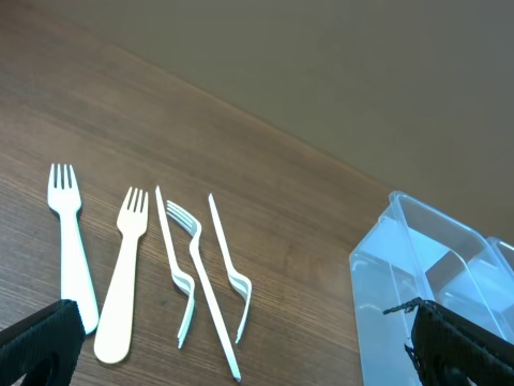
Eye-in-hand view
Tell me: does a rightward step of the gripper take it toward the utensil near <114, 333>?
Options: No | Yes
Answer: No
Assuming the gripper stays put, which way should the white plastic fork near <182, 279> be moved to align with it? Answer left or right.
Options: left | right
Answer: right
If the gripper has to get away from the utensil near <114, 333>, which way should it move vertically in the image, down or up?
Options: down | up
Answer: up
